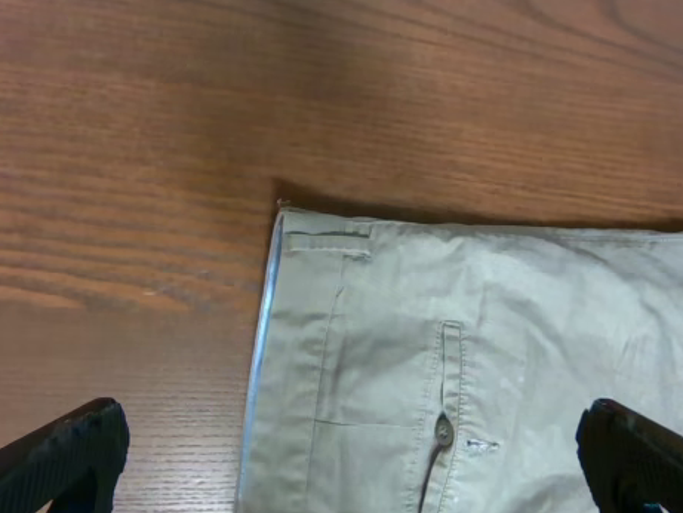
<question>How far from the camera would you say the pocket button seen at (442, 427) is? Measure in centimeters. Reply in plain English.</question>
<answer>Looking through the camera, the pocket button seen at (442, 427) is about 29.1 cm away.</answer>
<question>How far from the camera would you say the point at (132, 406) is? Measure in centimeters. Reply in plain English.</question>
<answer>Looking through the camera, the point at (132, 406) is about 28.0 cm away.</answer>
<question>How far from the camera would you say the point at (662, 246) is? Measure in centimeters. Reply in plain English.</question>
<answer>Looking through the camera, the point at (662, 246) is about 34.1 cm away.</answer>
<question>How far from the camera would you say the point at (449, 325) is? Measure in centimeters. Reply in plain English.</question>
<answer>Looking through the camera, the point at (449, 325) is about 29.4 cm away.</answer>
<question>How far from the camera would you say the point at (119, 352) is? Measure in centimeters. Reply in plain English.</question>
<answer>Looking through the camera, the point at (119, 352) is about 28.2 cm away.</answer>
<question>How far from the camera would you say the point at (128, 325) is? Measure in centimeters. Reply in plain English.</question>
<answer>Looking through the camera, the point at (128, 325) is about 28.5 cm away.</answer>
